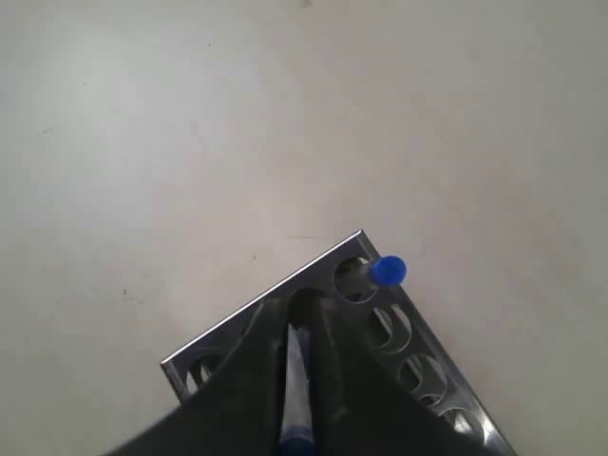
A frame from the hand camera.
camera to the point at (452, 263) distance pls
Give it in inches. Reply in plain English.
Seen from the camera, the point at (452, 263) lies at a depth of 12.1 inches.

Is distance camera to the point at (130, 295) smaller than 8.2 inches?
no

How far from the camera would you say the point at (477, 345) is, in inches? Reply in plain English.
From the viewpoint of this photo, the point at (477, 345) is 11.6 inches away.

What depth does the camera see the point at (123, 92) at, in inches? Reply in plain English.
From where the picture was taken, the point at (123, 92) is about 13.0 inches away.

Estimate depth: the point at (493, 71). Give it in inches. Reply in plain English.
In this image, the depth of the point at (493, 71) is roughly 13.5 inches.

the camera and the point at (256, 215) more than 6 inches apart?
yes

Now find how far the point at (256, 215) is from the point at (452, 263). Give it in inches. Reply in plain English.
Measured in 3D, the distance from the point at (452, 263) to the point at (256, 215) is 5.2 inches.

What's the camera depth reading for the point at (118, 190), in inches? Reply in plain English.
Along the camera's viewing axis, the point at (118, 190) is 12.3 inches out.

